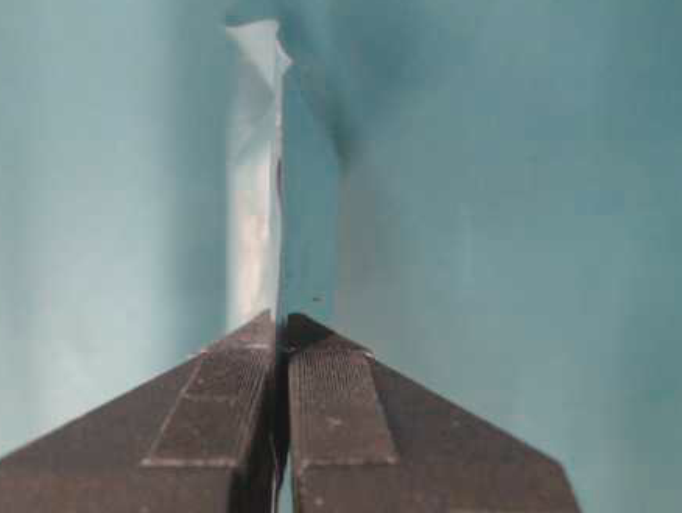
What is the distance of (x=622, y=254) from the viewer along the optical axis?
1.121 feet

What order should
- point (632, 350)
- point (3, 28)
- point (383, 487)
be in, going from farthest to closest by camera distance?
point (632, 350) > point (3, 28) > point (383, 487)

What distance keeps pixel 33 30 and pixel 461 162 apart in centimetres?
14.0

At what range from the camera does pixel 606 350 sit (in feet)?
1.162

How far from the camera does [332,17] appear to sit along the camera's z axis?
31.2cm

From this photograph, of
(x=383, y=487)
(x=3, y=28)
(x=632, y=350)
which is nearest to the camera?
(x=383, y=487)

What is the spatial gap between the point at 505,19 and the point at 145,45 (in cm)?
11.0

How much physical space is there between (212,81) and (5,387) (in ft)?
0.438

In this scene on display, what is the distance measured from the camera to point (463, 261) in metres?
0.341

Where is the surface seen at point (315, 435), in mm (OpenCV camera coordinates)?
(-3, 18, 100)

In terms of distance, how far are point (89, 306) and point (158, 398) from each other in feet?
0.799

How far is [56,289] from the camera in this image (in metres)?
0.341

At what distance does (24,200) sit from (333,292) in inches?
4.21

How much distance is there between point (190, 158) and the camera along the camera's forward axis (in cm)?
32.7

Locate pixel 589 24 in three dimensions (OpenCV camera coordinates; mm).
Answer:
(75, -70, 314)

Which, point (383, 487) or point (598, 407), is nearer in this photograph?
point (383, 487)

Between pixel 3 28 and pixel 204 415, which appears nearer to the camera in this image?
pixel 204 415

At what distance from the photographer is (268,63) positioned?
316 mm

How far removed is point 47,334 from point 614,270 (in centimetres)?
19.5

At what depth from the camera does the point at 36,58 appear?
0.314m

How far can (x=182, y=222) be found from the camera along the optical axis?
334 millimetres

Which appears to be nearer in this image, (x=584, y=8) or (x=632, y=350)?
(x=584, y=8)

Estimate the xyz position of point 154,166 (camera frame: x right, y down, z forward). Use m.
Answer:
(-0.060, -0.029, 0.327)
